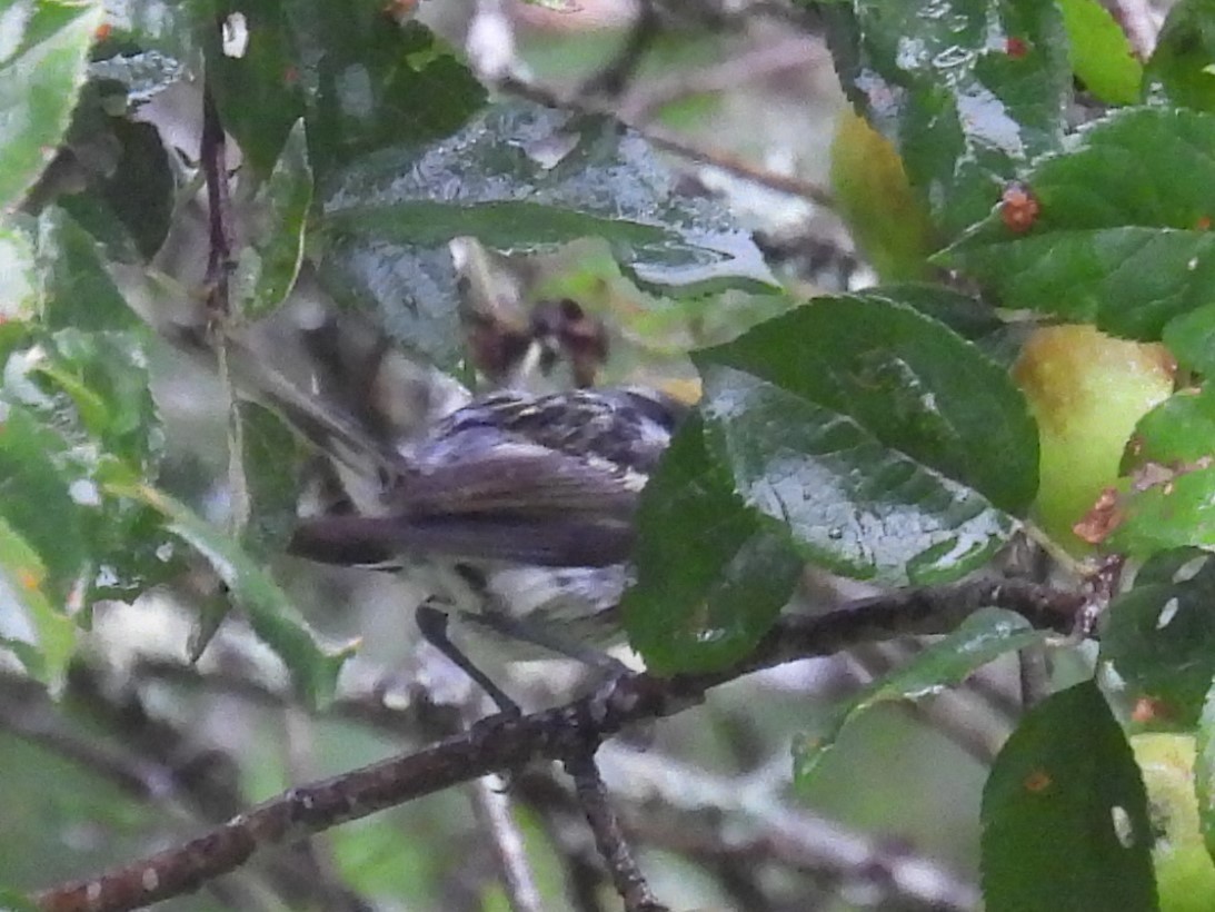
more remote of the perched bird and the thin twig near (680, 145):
the thin twig
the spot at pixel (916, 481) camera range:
29.1 centimetres
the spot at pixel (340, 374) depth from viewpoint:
49.9 centimetres
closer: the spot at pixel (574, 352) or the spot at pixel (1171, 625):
the spot at pixel (1171, 625)
